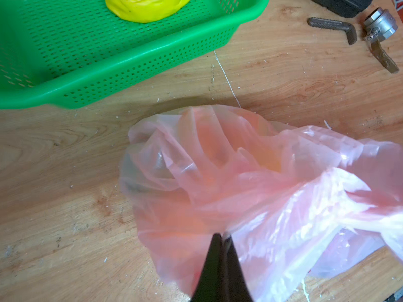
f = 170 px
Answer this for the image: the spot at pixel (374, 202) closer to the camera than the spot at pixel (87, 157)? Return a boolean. true
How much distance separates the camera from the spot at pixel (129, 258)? 23.9 cm
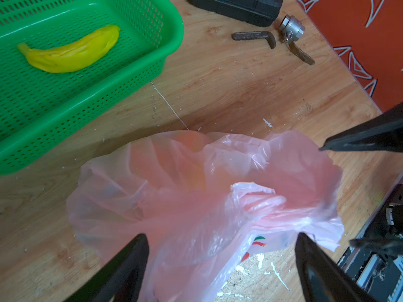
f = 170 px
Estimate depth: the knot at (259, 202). 12.7 cm
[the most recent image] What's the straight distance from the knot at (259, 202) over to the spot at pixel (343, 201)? 35.7 cm
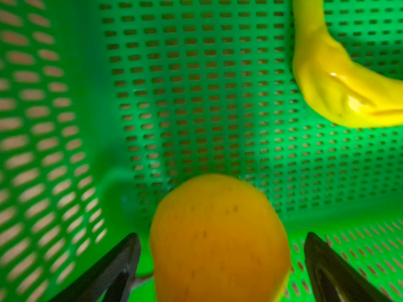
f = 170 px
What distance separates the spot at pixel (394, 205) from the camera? 13.9 cm
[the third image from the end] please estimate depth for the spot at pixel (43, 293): 22.5 cm
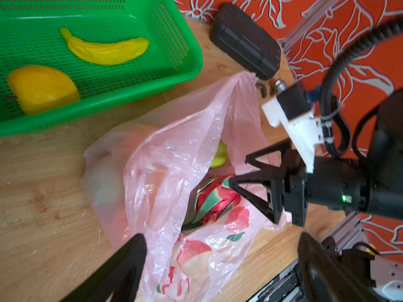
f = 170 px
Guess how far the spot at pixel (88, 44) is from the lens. 33.8 cm
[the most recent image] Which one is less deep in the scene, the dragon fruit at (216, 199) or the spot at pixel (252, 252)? the dragon fruit at (216, 199)
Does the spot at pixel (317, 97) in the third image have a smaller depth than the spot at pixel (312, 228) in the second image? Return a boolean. true
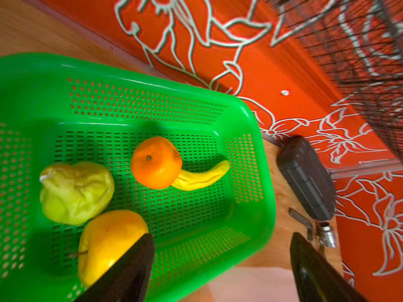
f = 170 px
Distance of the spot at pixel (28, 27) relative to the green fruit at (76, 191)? 25.8 cm
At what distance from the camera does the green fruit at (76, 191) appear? 19.5 cm
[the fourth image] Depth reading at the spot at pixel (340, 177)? 16.8 cm
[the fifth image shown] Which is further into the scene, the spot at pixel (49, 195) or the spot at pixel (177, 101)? the spot at pixel (177, 101)
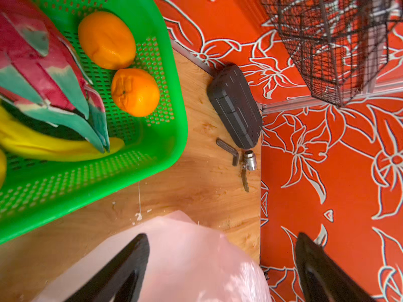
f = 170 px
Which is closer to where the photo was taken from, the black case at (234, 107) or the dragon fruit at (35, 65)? the dragon fruit
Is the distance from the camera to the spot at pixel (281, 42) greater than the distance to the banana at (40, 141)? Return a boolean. true
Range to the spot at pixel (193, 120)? 45.5 cm
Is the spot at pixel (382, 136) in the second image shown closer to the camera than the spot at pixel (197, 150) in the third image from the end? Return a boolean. true
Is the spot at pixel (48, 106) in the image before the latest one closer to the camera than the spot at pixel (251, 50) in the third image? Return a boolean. false
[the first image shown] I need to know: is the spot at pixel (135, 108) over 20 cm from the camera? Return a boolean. true
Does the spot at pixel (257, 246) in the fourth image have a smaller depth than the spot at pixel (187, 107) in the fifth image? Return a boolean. false
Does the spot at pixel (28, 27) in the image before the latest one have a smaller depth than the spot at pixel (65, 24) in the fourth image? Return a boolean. true
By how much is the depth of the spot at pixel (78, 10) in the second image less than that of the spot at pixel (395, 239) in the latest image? 12.6 cm
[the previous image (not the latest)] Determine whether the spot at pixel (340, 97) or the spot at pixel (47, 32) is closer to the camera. the spot at pixel (47, 32)
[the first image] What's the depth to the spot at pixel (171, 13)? 29.2 cm
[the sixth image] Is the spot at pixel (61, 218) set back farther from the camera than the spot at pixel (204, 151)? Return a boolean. false
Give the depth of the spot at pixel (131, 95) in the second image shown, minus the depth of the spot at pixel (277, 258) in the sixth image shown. -40.3 cm
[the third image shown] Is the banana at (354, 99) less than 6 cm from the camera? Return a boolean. false
